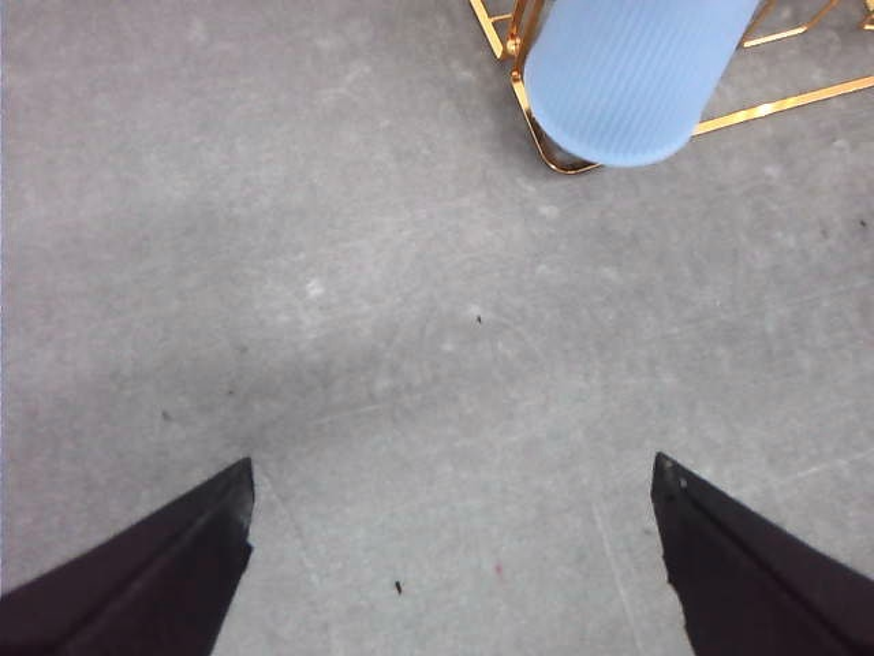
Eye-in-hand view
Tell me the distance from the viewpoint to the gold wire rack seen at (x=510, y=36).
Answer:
325 mm.
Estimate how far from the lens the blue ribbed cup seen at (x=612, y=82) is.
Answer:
245 mm.
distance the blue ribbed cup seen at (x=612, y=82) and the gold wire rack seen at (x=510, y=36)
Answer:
103 mm.
